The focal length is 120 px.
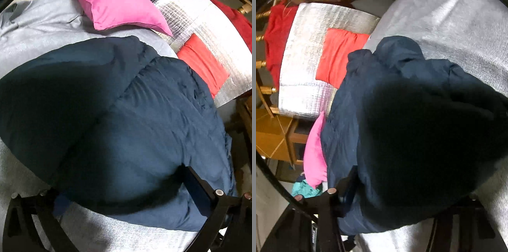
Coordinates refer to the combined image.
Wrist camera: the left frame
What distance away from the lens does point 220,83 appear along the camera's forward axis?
62.7 cm

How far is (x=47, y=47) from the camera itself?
13.6cm

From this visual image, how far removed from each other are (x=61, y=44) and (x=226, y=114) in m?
1.262

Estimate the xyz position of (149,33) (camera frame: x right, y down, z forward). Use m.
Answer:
(0.087, -0.368, 0.357)

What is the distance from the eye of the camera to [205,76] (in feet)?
1.964

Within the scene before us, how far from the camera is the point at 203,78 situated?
1.970ft

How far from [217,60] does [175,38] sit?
13.64 inches

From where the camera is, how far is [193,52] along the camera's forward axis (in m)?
0.572

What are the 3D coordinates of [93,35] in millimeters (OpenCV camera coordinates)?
(-79, -215, 215)

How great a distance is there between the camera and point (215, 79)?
609 mm

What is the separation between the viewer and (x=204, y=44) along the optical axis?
556 mm

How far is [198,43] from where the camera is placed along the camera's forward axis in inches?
21.95

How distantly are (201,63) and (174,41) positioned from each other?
27.4cm

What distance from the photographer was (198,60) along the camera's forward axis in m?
0.579

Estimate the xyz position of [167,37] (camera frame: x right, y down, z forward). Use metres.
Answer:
(0.302, -0.665, 0.670)
